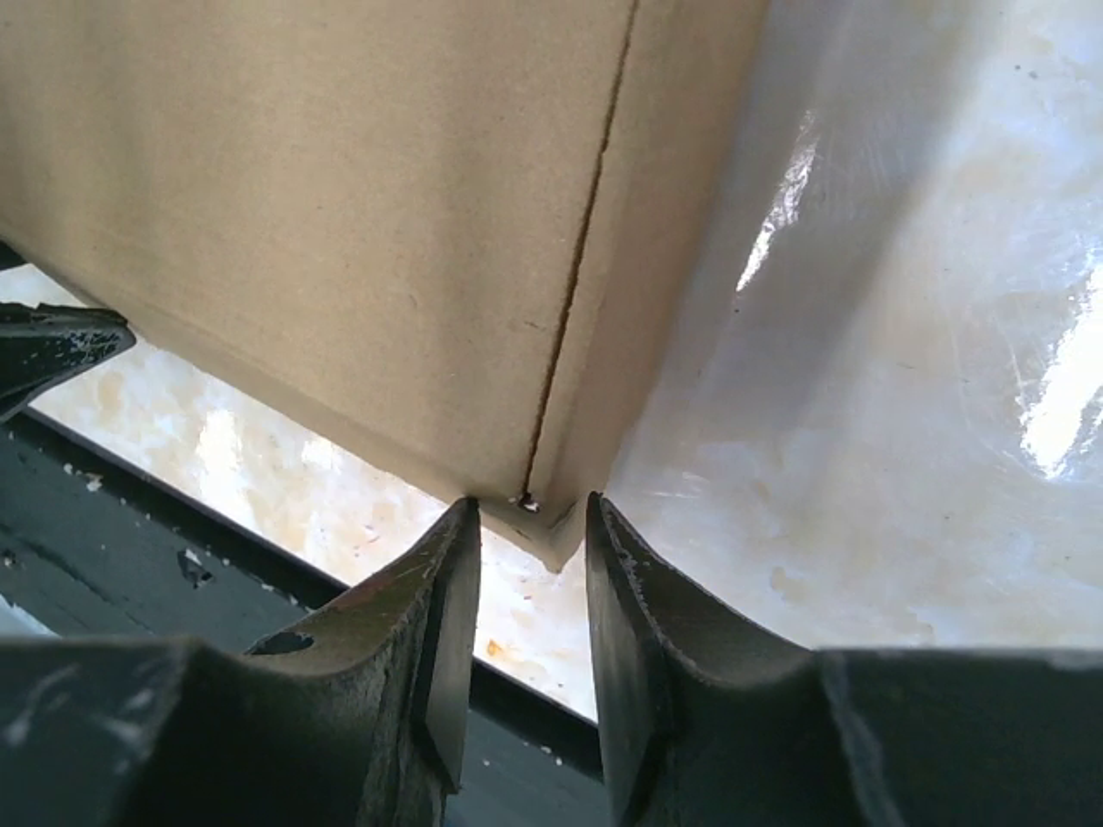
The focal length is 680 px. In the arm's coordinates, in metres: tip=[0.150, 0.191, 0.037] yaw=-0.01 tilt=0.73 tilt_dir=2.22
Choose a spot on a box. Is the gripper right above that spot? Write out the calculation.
Box: pixel (411, 216)
Going straight down, the gripper lands at: (534, 510)
Gap right in the image ≈ -0.017 m
Gap up in the image ≈ 0.062 m
Image right, in the arm's axes = (cos(yaw), sin(yaw)) = (cos(-0.01), sin(-0.01)) = (1.000, -0.010)
Image up, in the arm's axes = (-sin(yaw), cos(yaw)) = (0.010, 1.000)
Move = gap right × image right + gap up × image up = -0.017 × (1.000, -0.010) + 0.062 × (0.010, 1.000) = (-0.016, 0.062) m
New position = tip + move = (0.150, 0.191) + (-0.016, 0.062) = (0.134, 0.253) m
Distance to move = √((-0.016)² + 0.062²) = 0.064 m
Lined up (within 0.02 m)? 0.064 ≥ 0.02, so no
